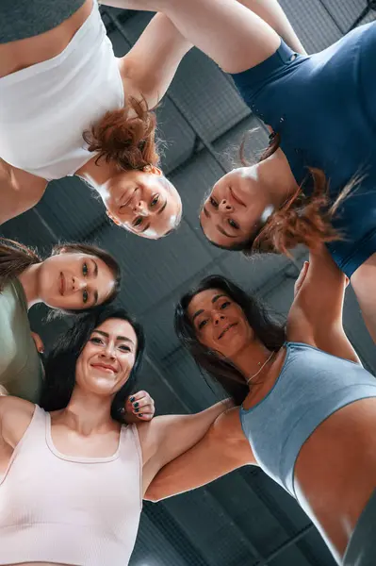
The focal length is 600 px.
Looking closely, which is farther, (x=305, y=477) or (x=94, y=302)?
(x=94, y=302)

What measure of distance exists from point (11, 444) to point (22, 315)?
1.90 feet

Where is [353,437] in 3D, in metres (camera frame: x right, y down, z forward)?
(0.56, 0.52, 2.04)

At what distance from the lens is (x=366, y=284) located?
2.28 m

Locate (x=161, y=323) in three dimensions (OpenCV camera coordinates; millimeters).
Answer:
(-194, 295, 4414)

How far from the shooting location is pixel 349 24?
13.8 ft

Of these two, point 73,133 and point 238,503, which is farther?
point 238,503

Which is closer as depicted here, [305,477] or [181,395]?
[305,477]

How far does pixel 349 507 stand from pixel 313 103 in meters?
1.43

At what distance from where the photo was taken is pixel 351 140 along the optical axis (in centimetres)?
222

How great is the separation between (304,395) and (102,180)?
1251 millimetres

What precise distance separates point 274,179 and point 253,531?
3.06m

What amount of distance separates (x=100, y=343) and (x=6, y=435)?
57cm

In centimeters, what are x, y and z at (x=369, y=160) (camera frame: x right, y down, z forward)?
(68, -45, 223)

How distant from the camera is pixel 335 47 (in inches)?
91.0

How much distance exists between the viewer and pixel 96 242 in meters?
4.38

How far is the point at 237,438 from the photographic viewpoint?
267 cm

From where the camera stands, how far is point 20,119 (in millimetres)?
2305

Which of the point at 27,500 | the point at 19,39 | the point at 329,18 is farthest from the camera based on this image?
the point at 329,18

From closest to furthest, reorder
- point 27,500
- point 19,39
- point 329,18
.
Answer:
point 19,39, point 27,500, point 329,18

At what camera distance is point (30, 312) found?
438cm

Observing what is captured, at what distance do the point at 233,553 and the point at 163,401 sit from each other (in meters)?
1.24

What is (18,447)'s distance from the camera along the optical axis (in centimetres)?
253
